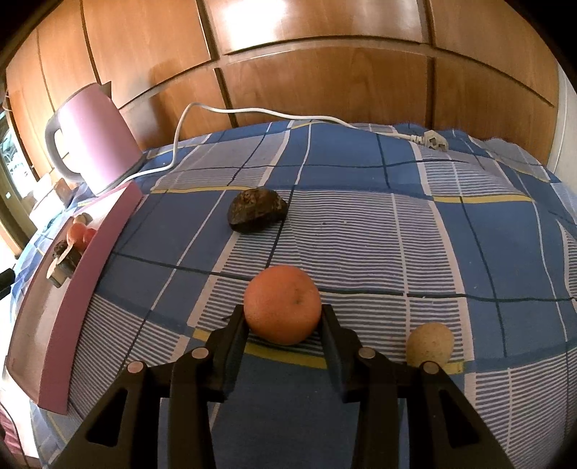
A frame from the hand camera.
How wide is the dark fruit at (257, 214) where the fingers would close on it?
about 4.7 cm
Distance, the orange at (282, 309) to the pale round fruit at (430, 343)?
about 7.3 cm
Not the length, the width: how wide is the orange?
about 3.7 cm
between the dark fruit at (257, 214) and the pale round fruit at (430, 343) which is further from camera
the dark fruit
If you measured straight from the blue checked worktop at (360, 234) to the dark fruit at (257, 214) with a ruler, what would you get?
about 7.9 cm
